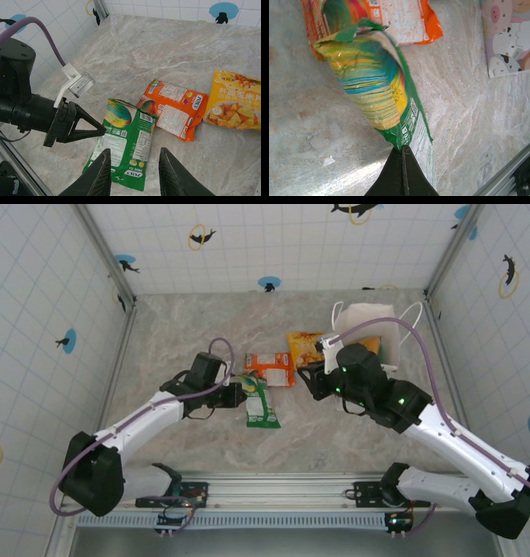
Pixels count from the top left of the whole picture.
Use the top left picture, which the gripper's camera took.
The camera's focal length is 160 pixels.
1. Let me know the depth of the orange packet near [175, 108].
Close to 38.9 centimeters.
2. Should you shift left or right to be lined up with the orange packet near [175, 108]?
Going by the photo, right.
